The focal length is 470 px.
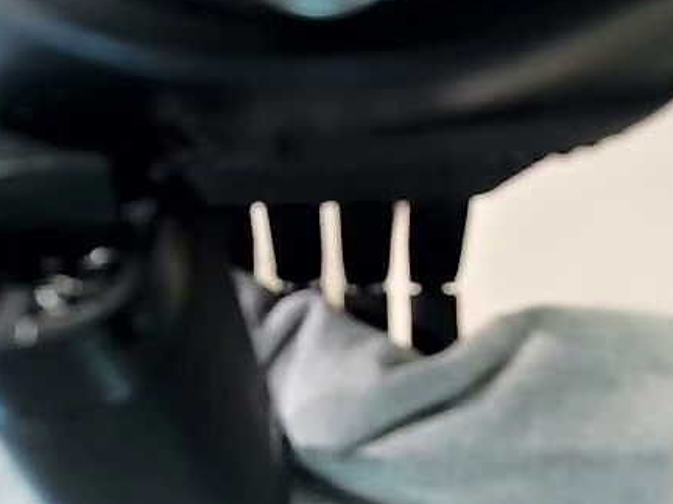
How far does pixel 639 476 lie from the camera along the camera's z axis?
0.381 ft

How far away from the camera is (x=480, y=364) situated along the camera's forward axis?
0.12m

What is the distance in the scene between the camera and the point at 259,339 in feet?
0.41

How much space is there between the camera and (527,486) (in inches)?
4.43

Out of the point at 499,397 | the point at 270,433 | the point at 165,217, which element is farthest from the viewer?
the point at 499,397

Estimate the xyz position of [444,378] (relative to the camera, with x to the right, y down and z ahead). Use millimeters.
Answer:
(27, 32, 114)

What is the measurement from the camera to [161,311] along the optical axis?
0.216 feet

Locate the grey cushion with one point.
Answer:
(528,476)

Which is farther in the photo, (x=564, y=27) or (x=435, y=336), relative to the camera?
(x=435, y=336)

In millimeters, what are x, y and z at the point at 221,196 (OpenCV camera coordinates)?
(-17, -8, 73)

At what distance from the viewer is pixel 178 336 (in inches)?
2.68

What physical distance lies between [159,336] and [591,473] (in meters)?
0.11

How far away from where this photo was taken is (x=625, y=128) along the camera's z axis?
0.213 feet

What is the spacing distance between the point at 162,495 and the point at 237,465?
0.042 ft

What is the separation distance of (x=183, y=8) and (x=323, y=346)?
90mm

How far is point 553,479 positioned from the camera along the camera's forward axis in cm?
11.4

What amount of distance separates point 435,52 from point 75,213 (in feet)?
0.16

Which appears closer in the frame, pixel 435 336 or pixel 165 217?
pixel 165 217
